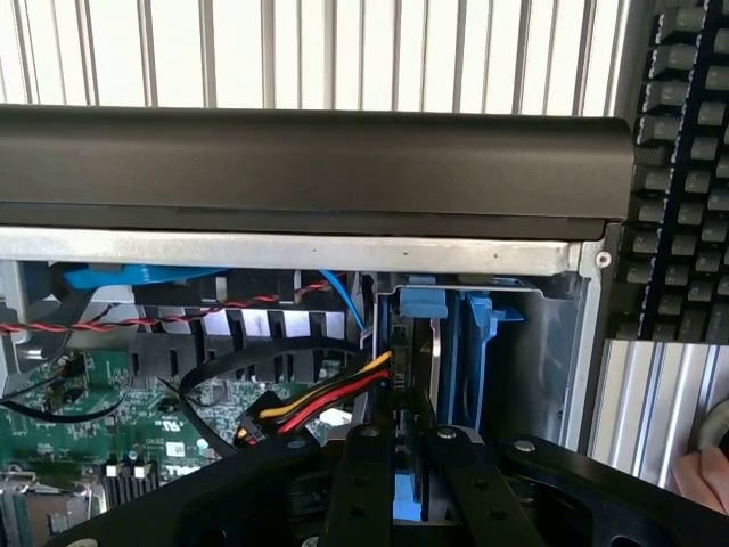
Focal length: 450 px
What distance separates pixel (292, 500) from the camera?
9.7 centimeters
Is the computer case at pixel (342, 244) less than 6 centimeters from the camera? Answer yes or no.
no
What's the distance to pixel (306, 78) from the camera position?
29.6 centimeters
